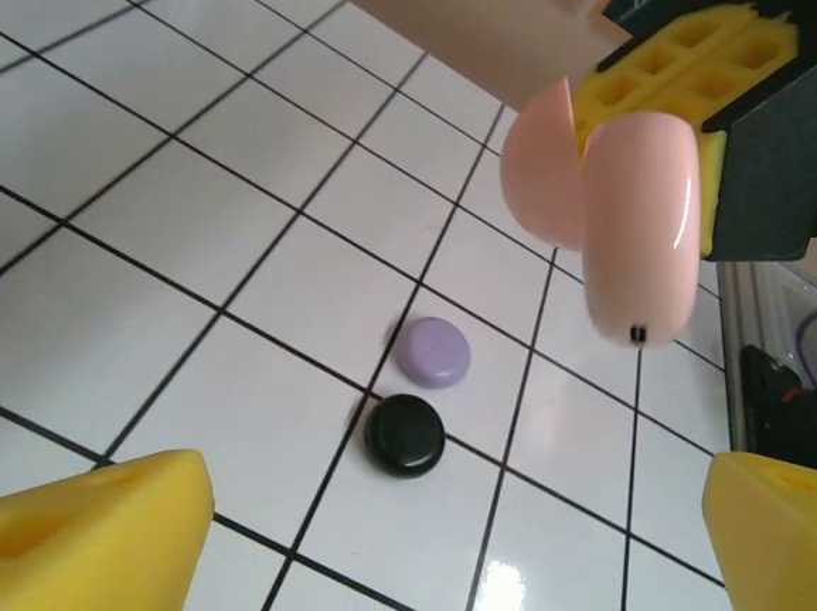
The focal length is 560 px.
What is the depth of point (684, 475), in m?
0.43
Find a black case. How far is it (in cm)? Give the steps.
Position in the image: (405, 433)
Edges: (374, 406), (434, 466)
Size in pixels = √((434 − 374)² + (466 − 406)²) = 85 px
True size ≈ 4.9 cm
Depth = focal length × true size ÷ size in pixels = 560 × 4.9 ÷ 85 = 32.3 cm
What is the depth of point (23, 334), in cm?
27.6
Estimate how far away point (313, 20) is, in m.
0.54
